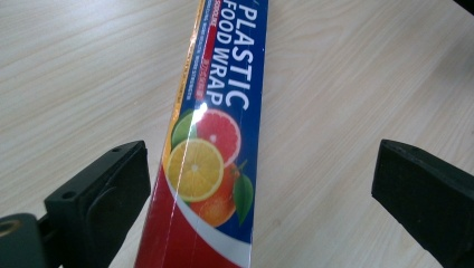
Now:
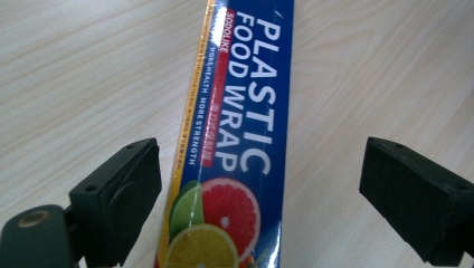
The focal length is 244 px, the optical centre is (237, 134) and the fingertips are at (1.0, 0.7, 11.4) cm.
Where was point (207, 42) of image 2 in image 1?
[200, 19]
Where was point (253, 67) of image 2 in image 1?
[235, 37]
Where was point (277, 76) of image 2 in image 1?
[254, 44]
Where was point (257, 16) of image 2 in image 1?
[239, 2]
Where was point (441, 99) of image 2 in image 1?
[404, 79]
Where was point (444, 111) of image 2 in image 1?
[408, 88]
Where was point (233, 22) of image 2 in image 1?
[220, 6]
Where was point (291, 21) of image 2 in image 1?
[265, 8]
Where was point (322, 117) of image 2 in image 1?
[300, 92]
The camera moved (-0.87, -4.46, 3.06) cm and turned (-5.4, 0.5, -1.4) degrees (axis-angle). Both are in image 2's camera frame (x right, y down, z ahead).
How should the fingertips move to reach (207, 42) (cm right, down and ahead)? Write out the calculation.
In image 1: (200, 19)
Lens distortion: small
With the camera's turn undone = (200, 19) rotated by (5.4, -0.5, 1.4) degrees = (199, -12)
Disparity in y = -12 − 42 = -54 px
Pixels from centre = -12 − 134 = -146 px
Depth = (focal length × move down − pixels from centre × move ahead) / disparity = (244 × (-4.46) − (-146) × 3.06) / (-54) = (-1088.24 − (-446.76)) / (-54) = -641.48 / (-54) = 11.9 cm
Right of the camera = (x − centre x) × depth / focal length = (207 − 237) × 11.9 / 244 = -1.5 cm
Down from the camera = (y − centre y) × depth / focal length = (42 − 134) × 11.9 / 244 = -4.5 cm
Offset = (right, down, depth) − fingertips = (-1.5, -4.5, 11.9) − (1.0, 0.7, 11.4) = (-2.5, -5.2, 0.5) cm
Would the fingertips close on that exact spot? no
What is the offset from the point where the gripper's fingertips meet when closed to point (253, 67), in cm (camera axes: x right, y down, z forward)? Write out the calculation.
In image 1: (235, 37)
Lens distortion: small
With the camera's turn undone = (235, 37) rotated by (5.4, -0.5, 1.4) degrees = (235, 9)
Disparity in y = 9 − 67 = -58 px
Pixels from centre = 9 − 134 = -125 px
Depth = (focal length × move down − pixels from centre × move ahead) / disparity = (244 × (-4.46) − (-125) × 3.06) / (-58) = (-1088.24 − (-382.5)) / (-58) = -705.74 / (-58) = 12.2 cm
Right of the camera = (x − centre x) × depth / focal length = (253 − 237) × 12.2 / 244 = 0.8 cm
Down from the camera = (y − centre y) × depth / focal length = (67 − 134) × 12.2 / 244 = -3.4 cm
Offset = (right, down, depth) − fingertips = (0.8, -3.4, 12.2) − (1.0, 0.7, 11.4) = (-0.2, -4.1, 0.8) cm
Would the fingertips close on that exact spot? no
